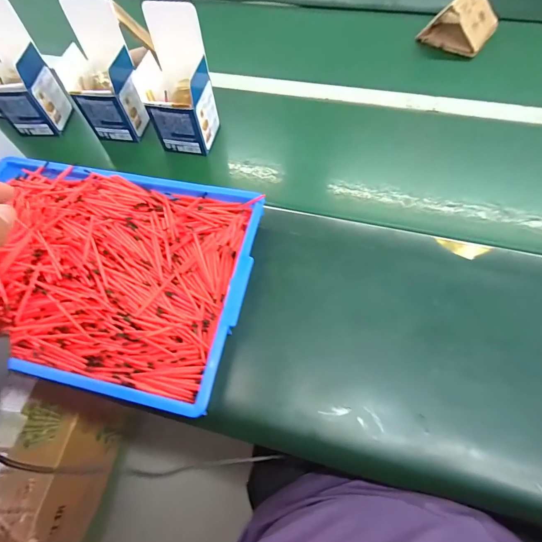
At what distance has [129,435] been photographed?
1.052m

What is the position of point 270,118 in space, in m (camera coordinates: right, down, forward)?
(-0.004, -0.394, 0.831)

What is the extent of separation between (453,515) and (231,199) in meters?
0.432

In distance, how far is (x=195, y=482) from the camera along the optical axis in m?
1.212

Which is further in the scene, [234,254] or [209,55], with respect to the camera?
[209,55]

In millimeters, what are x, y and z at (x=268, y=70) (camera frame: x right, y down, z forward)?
(-7, -480, 769)

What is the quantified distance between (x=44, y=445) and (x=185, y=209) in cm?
65.8

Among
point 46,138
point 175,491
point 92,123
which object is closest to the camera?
point 92,123

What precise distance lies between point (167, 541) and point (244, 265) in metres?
1.208

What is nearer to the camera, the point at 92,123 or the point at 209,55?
the point at 92,123

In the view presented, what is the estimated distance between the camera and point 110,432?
0.842 meters

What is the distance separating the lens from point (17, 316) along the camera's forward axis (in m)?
0.361

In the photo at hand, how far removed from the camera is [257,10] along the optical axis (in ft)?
2.269

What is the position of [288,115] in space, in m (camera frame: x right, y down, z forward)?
(0.041, -0.390, 0.807)

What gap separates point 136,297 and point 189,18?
1.240ft

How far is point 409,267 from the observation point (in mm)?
439

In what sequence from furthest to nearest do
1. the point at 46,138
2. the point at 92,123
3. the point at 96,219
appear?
1. the point at 46,138
2. the point at 92,123
3. the point at 96,219

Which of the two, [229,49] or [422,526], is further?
[229,49]

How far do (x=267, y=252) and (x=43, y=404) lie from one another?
0.636 m

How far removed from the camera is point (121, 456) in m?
1.034

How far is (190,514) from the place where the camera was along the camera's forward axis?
45.77 inches

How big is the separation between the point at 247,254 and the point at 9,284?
28.6cm

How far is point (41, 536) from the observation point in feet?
2.211
